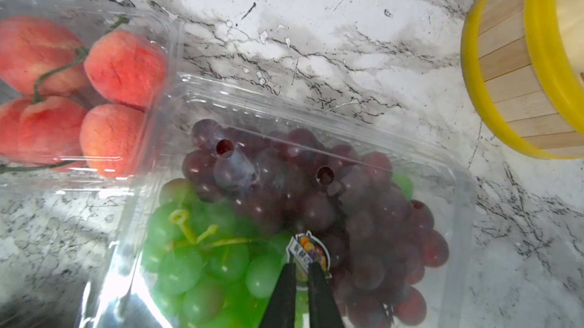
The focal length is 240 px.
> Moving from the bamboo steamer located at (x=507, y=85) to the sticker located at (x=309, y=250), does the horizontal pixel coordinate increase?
no
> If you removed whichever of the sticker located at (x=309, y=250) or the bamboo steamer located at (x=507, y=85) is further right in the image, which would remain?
the sticker
